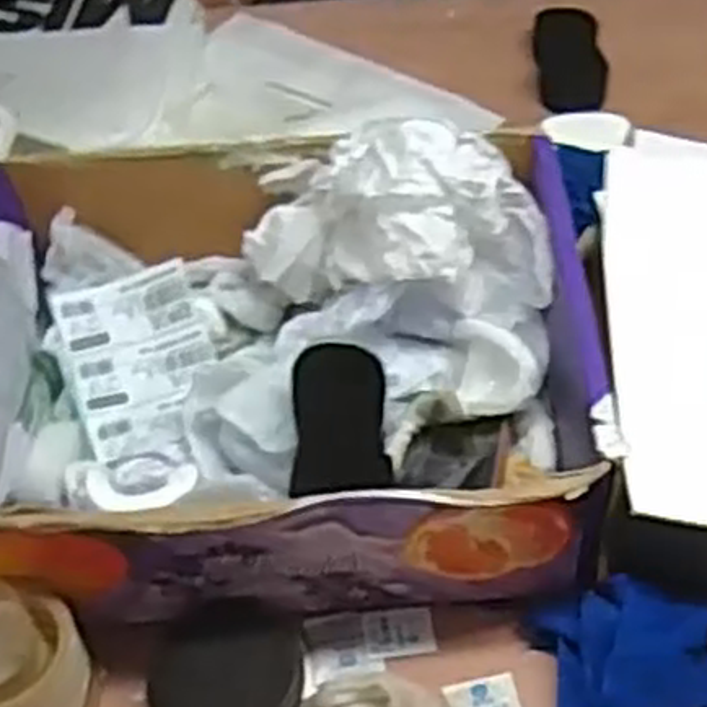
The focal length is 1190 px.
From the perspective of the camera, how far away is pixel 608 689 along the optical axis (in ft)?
2.258

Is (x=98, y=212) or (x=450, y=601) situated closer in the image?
(x=450, y=601)

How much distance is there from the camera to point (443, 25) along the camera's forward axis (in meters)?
1.239

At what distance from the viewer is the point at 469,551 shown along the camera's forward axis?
0.706m

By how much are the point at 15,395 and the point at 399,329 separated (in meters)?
0.262

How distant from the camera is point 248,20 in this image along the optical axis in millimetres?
1204

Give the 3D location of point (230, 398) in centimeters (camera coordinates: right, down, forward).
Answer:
(-8.0, 3.0, 78.6)

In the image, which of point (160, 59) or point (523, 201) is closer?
point (523, 201)

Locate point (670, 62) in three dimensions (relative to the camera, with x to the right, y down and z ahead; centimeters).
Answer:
(31.4, -28.7, 118.4)

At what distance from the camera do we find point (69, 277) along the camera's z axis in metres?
0.903

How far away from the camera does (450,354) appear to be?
832mm

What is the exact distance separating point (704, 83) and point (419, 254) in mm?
523

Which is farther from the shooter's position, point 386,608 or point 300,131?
point 300,131

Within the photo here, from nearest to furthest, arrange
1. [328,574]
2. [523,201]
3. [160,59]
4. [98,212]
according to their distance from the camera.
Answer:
[328,574]
[523,201]
[98,212]
[160,59]

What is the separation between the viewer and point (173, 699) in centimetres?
72.4

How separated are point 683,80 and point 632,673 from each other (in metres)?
0.673

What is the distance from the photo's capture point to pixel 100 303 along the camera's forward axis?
0.895 meters

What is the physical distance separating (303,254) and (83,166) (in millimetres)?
197

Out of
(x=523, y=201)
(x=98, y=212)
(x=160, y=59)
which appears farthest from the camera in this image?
(x=160, y=59)

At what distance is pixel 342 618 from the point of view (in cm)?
76.5

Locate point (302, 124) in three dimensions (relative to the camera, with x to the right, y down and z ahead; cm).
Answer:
(-3.6, -16.3, 87.1)

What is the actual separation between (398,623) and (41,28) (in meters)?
0.733

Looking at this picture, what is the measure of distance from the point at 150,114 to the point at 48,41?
15.9 cm
